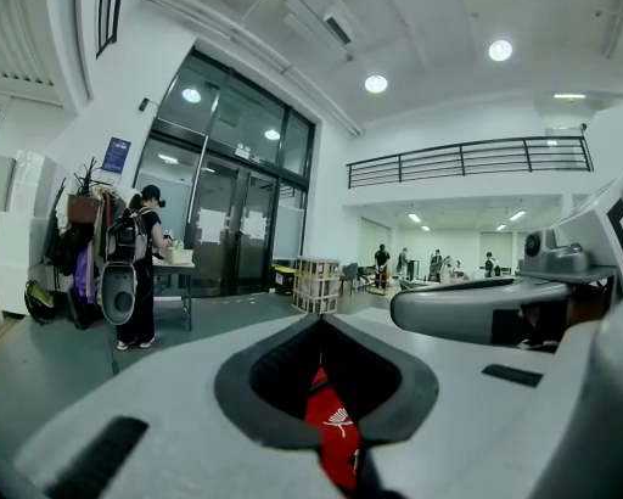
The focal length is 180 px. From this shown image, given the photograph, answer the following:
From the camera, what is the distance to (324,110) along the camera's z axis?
4.08m

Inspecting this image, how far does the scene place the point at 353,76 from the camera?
3144 millimetres

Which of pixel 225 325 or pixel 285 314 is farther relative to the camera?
pixel 285 314

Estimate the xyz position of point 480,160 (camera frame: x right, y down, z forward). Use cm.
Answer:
(374.4, -187.3, 286.1)

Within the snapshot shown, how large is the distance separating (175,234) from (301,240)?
2737mm

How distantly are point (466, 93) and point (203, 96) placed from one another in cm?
592.3

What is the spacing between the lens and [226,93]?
2.65 meters

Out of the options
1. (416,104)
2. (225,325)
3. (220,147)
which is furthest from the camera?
(416,104)

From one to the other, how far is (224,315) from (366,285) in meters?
4.49

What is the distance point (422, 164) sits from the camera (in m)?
3.70

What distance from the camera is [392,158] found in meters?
4.26

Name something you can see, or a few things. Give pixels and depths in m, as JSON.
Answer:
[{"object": "railing", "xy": [470, 157], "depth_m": 3.001}]

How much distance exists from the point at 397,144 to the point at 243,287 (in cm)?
513.5

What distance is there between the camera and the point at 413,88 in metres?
3.11

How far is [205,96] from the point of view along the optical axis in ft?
7.79

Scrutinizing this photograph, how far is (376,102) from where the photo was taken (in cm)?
386.9

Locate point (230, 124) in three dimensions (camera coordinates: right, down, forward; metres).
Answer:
(-1.573, -2.328, 2.863)

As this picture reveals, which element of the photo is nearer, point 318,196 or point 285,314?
point 285,314
